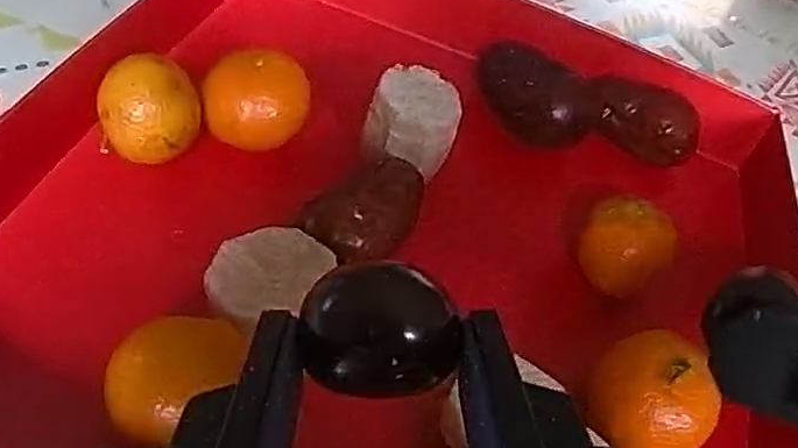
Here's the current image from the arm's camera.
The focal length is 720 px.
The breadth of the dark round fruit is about 0.026 m.
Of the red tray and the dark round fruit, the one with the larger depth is the red tray.
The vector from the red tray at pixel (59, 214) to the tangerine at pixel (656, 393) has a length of 0.168 m.
